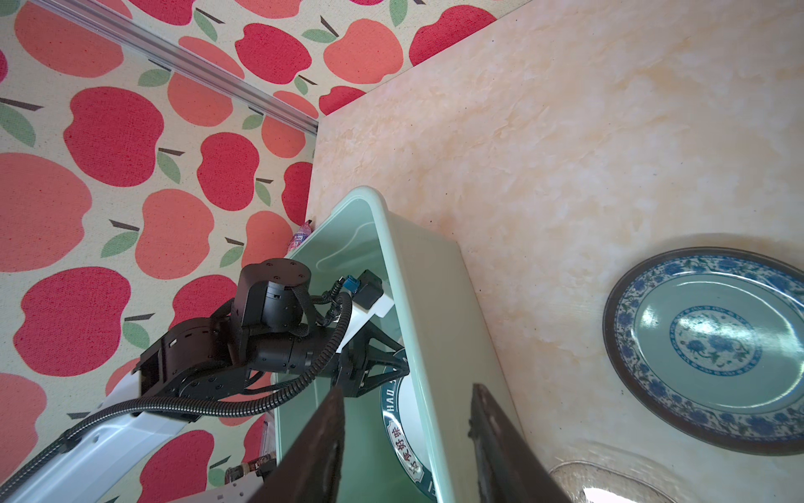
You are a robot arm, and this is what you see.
> Does the TCP fall short of the large pale plate at pixel (x=704, y=315) after 7 cm along its heading? Yes or no?
yes
> Which way must you shift to be aligned with the large pale plate at pixel (x=704, y=315): left or right?
right
